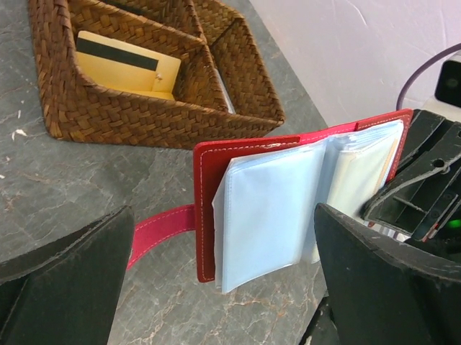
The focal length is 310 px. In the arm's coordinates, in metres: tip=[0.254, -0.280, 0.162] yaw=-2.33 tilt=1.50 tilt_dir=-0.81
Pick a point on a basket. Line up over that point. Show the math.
Basket: pixel (94, 114)
Spot straight below the gripper: (176, 239)
Gap right in the image ≈ -0.052 m
Gap up in the image ≈ 0.113 m
Image right, in the arm's axes = (cos(yaw), sin(yaw)) = (cos(-2.33), sin(-2.33)) = (-0.688, -0.725)
Image up, in the arm's axes = (-sin(yaw), cos(yaw)) = (0.725, -0.688)
Move = gap right × image right + gap up × image up = -0.052 × (-0.688, -0.725) + 0.113 × (0.725, -0.688) = (0.118, -0.040) m
New position = tip + move = (0.254, -0.280) + (0.118, -0.040) = (0.372, -0.320) m
Length of the move = √(0.118² + (-0.040)²) = 0.125 m
Lined up before moving (within 0.02 m)? 0.125 ≥ 0.02, so no
